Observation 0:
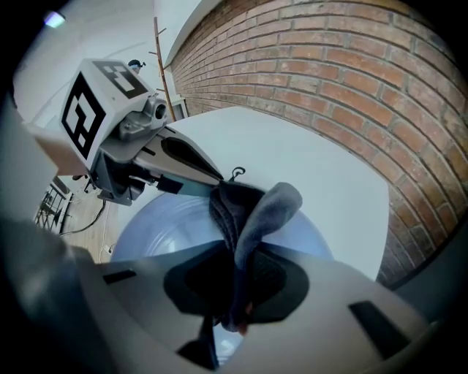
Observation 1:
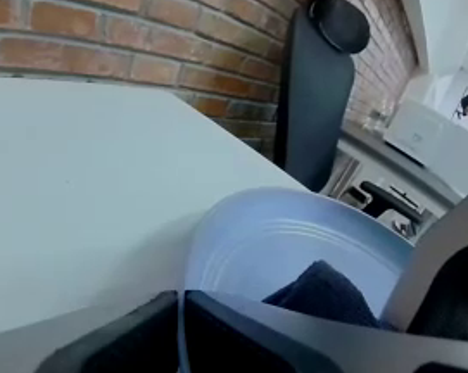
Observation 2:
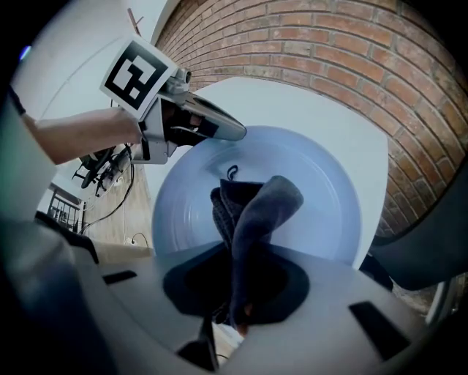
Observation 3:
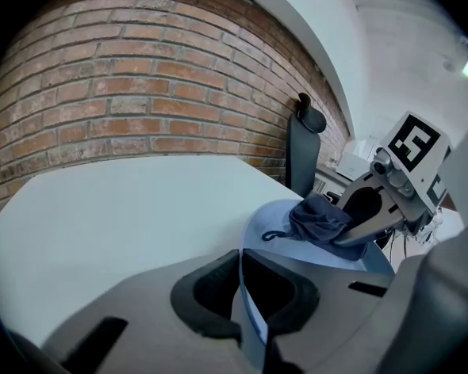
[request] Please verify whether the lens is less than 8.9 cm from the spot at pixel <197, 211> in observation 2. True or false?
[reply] false
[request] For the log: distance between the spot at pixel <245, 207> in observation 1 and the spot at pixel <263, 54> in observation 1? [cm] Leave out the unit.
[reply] 59.3
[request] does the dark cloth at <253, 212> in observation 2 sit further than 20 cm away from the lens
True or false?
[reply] false
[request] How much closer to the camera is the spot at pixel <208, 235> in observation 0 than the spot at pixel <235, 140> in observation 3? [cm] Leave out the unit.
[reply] 36.7
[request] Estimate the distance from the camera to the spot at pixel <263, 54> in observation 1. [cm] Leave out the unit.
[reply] 65.0
